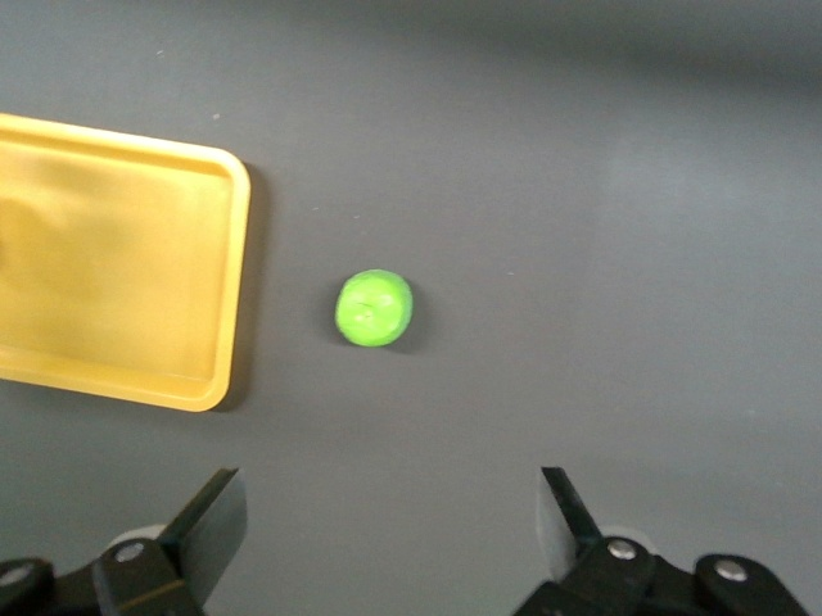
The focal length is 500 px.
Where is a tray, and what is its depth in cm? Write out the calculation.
Position in the image: (123, 225)
Opposite edges: (98, 394), (127, 135)
Size in the image = sqrt((127 - 98)^2 + (394 - 135)^2) = 261 px
Physical size ≈ 26.7 cm
Distance from the camera = focal length * physical size / size in the image = 500 * 26.7 / 261 = 51.1 cm
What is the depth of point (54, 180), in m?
0.507
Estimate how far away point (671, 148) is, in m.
0.480
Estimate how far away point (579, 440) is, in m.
0.527
